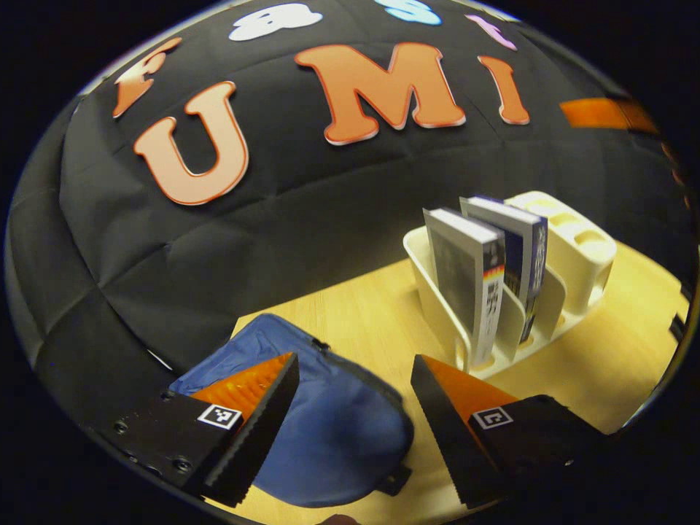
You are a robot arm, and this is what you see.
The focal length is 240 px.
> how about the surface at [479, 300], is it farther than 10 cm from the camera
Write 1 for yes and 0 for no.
1
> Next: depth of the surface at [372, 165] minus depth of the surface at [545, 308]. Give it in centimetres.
22.0 cm
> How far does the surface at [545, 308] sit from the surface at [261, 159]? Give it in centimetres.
64.0 cm
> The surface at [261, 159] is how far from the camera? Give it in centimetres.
44.2 cm
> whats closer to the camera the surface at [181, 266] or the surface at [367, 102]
the surface at [367, 102]
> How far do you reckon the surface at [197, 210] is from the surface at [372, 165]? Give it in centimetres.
45.1 cm
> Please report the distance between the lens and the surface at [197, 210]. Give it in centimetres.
49.0 cm
